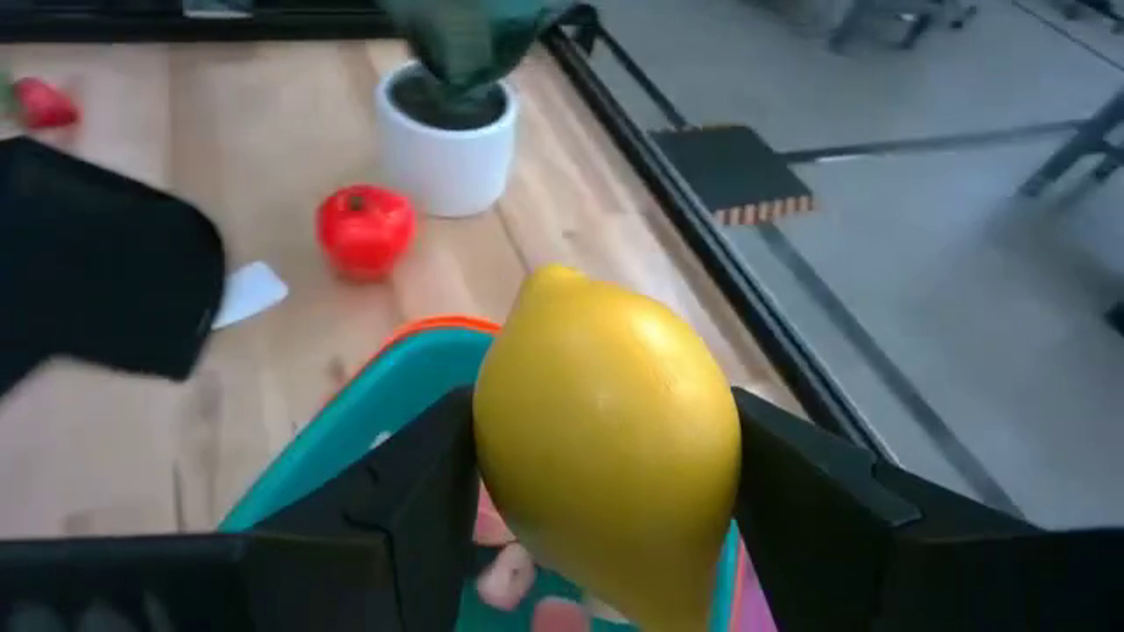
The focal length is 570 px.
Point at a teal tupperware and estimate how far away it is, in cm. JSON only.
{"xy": [427, 366], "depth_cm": 24.6}
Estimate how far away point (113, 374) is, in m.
0.301
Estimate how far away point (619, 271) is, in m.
0.425
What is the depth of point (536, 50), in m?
0.605
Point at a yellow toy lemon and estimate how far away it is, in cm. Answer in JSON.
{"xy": [606, 429], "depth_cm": 8.0}
